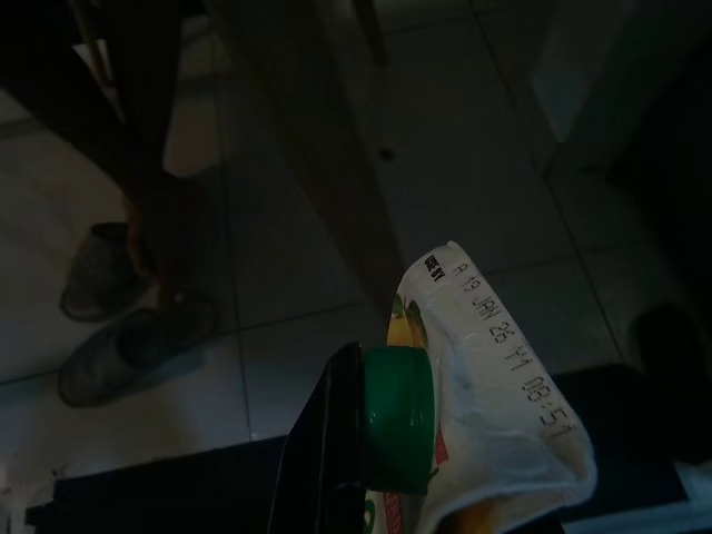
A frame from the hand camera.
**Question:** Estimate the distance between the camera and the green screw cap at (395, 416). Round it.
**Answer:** About 8cm from the camera.

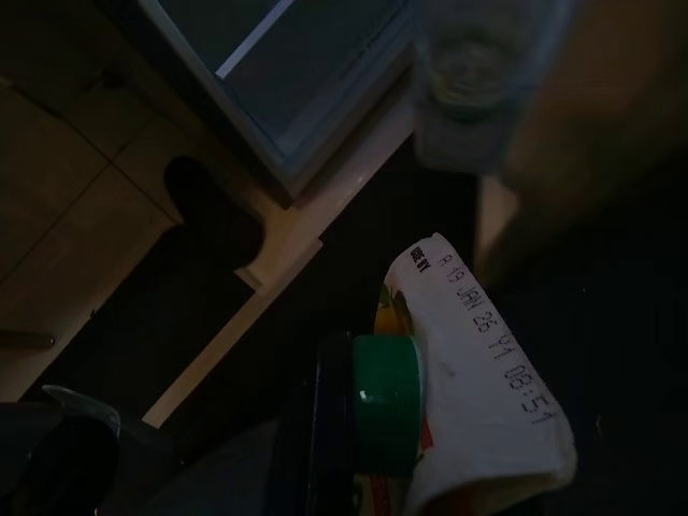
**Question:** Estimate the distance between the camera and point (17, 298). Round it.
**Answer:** About 73cm from the camera.

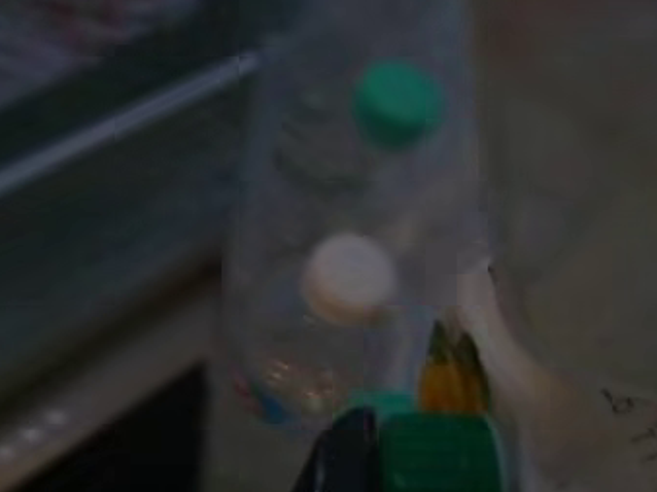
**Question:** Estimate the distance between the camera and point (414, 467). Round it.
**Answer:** About 8cm from the camera.

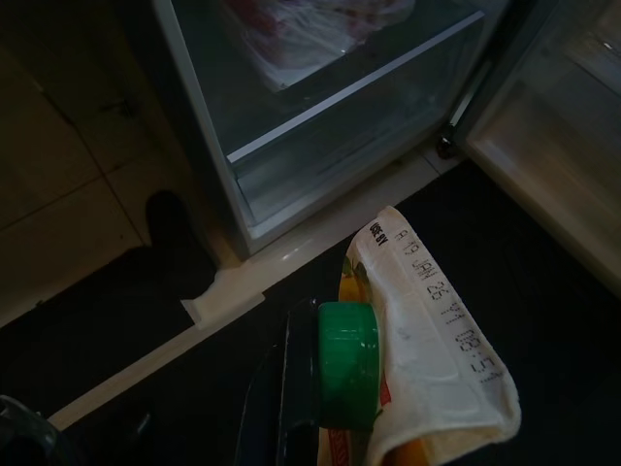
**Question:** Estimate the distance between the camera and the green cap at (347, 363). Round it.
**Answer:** About 8cm from the camera.

